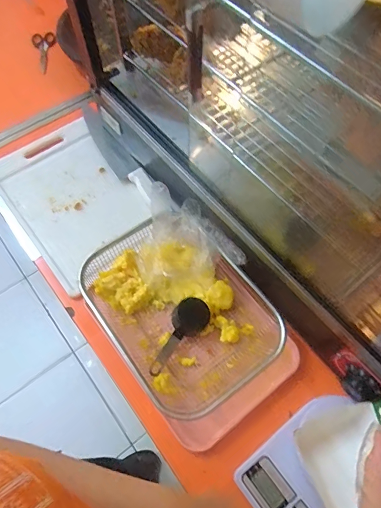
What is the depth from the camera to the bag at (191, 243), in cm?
60.7
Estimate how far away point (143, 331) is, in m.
0.54
